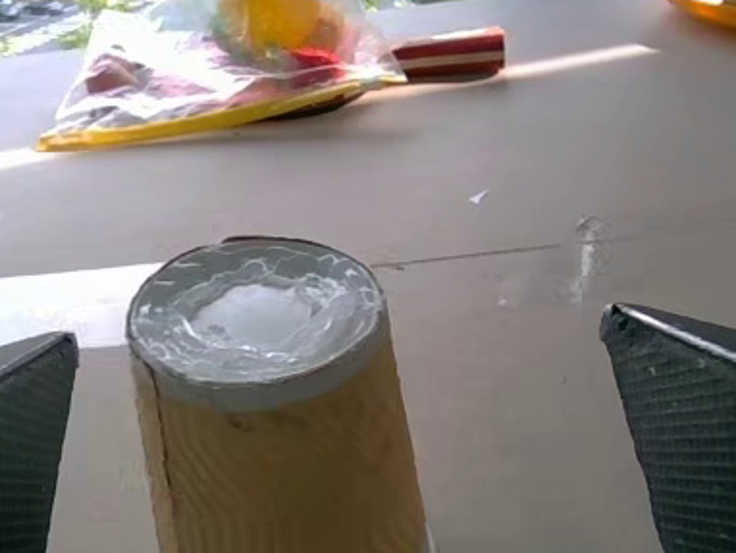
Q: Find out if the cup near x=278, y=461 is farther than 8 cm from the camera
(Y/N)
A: Y
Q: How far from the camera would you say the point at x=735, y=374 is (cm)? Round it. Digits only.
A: 8
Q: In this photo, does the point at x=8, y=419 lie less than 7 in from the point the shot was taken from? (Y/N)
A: Y
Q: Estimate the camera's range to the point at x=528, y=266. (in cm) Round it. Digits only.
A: 32
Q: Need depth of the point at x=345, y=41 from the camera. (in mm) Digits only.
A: 495
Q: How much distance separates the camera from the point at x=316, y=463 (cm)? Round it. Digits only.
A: 15
